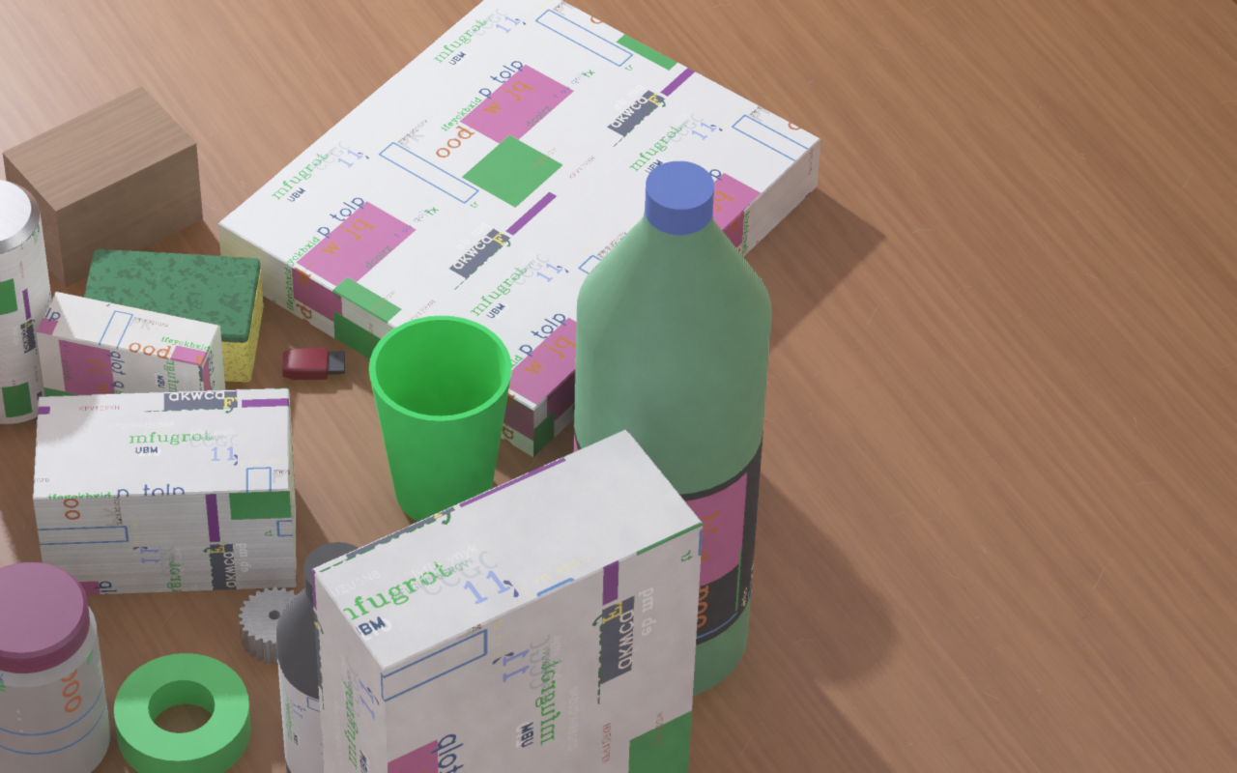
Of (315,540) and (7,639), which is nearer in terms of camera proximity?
(7,639)

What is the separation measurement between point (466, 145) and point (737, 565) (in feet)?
1.18

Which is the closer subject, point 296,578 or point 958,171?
point 296,578

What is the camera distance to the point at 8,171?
2008 mm

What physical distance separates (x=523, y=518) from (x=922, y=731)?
0.29 meters

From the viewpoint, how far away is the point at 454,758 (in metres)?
1.66

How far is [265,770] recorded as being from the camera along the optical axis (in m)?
1.81

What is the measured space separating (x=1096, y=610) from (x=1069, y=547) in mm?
42

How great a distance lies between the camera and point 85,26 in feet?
7.07

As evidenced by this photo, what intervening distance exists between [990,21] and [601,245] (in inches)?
12.48

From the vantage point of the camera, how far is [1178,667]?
186.0cm

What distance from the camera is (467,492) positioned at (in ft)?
6.21

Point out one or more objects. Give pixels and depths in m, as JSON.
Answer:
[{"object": "box", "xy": [167, 490], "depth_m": 1.824}]

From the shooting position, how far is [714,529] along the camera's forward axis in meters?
1.75

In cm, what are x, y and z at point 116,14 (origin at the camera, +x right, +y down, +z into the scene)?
(-28.8, -21.4, 216.1)

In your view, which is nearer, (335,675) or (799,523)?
(335,675)

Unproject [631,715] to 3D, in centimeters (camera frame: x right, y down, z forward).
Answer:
(0.6, 15.0, 171.6)

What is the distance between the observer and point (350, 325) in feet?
6.49
